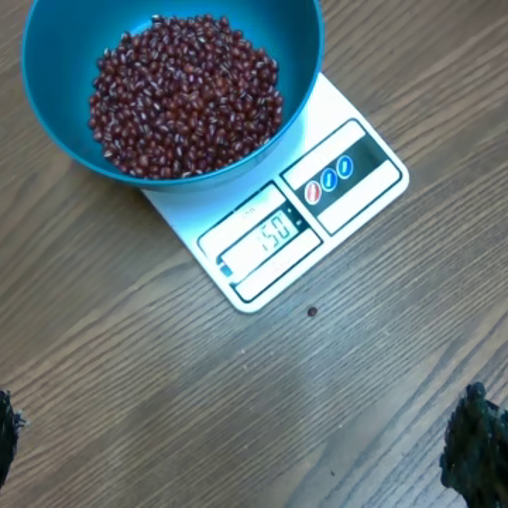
Current distance from fingertips to the blue bowl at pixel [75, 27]? Roughly is fine. Write numbers in words. -> Twenty-eight centimetres.
To center the gripper on the display at pixel [273, 233], go left or right? -> Right.
How far in the gripper's pointing direction does the display at pixel [273, 233] lie beyond the fingertips? Roughly is fine. Write numbers in words. -> Twenty-one centimetres.
